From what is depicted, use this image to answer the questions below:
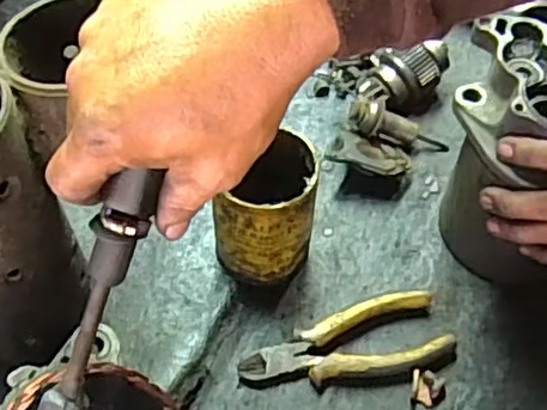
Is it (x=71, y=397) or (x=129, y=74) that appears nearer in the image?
(x=129, y=74)

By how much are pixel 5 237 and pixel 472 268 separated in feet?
1.188

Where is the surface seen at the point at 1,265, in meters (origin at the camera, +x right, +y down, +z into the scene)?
(-0.162, 0.036, 0.417)

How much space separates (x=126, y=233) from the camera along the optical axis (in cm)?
33.6

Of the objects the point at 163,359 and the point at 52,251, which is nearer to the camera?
the point at 52,251

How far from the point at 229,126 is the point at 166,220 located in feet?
0.256

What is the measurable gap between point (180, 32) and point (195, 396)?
32.2 centimetres

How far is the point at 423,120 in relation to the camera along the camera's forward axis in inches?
25.92

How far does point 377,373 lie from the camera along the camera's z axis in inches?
20.51

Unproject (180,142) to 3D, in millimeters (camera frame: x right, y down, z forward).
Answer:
(-39, -26, 290)

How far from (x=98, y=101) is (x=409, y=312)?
1.145ft

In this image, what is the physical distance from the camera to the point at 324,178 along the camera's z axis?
630mm

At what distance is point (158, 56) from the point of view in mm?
279

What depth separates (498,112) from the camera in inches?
19.42

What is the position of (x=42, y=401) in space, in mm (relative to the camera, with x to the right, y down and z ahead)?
(-125, 106, 379)

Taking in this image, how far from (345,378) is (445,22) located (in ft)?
0.984

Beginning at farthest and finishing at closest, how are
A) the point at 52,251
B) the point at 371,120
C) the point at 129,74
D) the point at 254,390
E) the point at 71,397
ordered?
the point at 371,120, the point at 254,390, the point at 52,251, the point at 71,397, the point at 129,74

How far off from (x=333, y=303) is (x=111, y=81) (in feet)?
1.063

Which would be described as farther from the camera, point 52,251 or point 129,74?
point 52,251

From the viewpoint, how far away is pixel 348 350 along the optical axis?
1.806ft

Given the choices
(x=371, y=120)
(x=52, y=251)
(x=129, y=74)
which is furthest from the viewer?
(x=371, y=120)

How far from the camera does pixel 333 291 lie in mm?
564

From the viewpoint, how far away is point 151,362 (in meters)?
0.533
